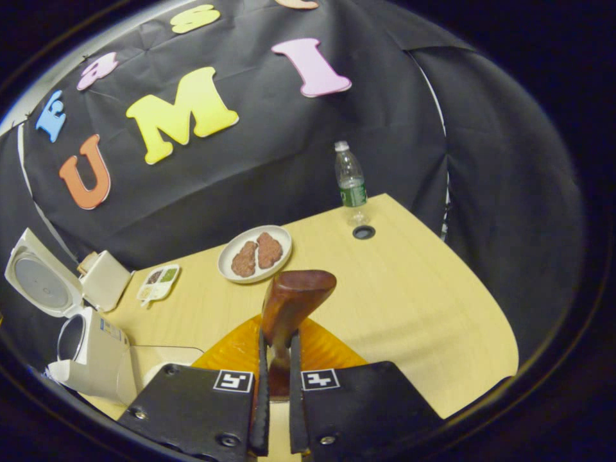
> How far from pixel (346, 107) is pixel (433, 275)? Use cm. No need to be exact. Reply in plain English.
As the crow flies, pixel (433, 275) to pixel (346, 107) is 57 cm.
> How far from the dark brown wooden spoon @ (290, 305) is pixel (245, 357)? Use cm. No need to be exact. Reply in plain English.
As the crow flies, pixel (245, 357) to the dark brown wooden spoon @ (290, 305) is 4 cm.
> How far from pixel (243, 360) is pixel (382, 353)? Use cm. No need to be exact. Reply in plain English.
As the crow flies, pixel (382, 353) to pixel (243, 360) is 22 cm.
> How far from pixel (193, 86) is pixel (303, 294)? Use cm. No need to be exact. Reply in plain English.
As the crow flies, pixel (303, 294) to pixel (193, 86) is 74 cm.
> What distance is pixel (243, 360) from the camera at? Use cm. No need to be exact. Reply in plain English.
The estimated depth of pixel (243, 360) from the camera is 8 cm.
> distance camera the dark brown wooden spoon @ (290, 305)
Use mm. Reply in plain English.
From the viewpoint of this photo, the dark brown wooden spoon @ (290, 305) is 81 mm away.
